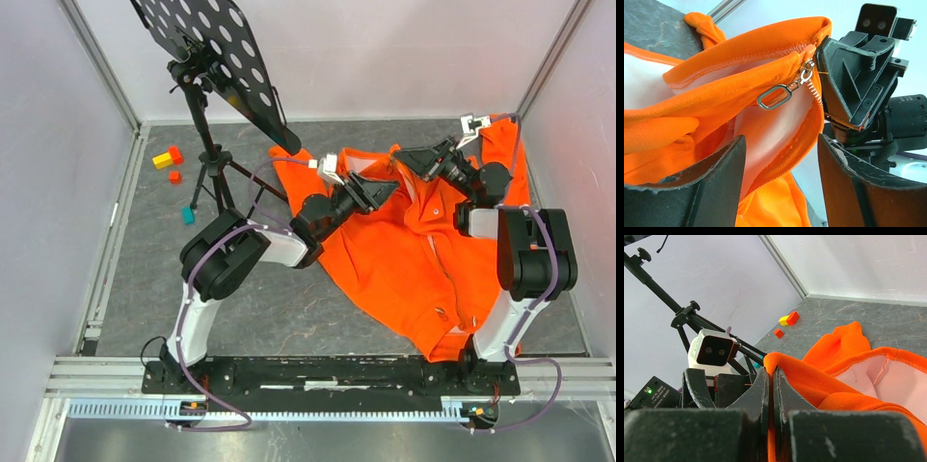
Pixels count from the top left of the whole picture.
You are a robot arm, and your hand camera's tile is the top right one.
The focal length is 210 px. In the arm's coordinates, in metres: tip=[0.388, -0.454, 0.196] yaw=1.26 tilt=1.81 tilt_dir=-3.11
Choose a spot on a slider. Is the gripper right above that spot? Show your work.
Slider: at (806, 73)
Spot straight below the gripper: (638, 226)
Error right in the picture ≈ -0.028 m (as if seen from straight overhead; perspective puts the point's pixel right of the landing spot)
Error up in the picture ≈ 0.006 m
Picture right, in the arm's axes = (cos(yaw), sin(yaw)) = (cos(1.26), sin(1.26)) = (0.306, 0.952)
Picture up, in the arm's axes = (-sin(yaw), cos(yaw)) = (-0.952, 0.306)
Move = error right · picture right + error up · picture up = -0.028 · (0.306, 0.952) + 0.006 · (-0.952, 0.306) = (-0.014, -0.025) m
Goal = tip + move = (0.388, -0.454) + (-0.014, -0.025) = (0.374, -0.479) m
Length of the move = √((-0.014)² + (-0.025)²) = 0.029 m
Lined up (within 0.02 m)? 0.029 ≥ 0.02, so no
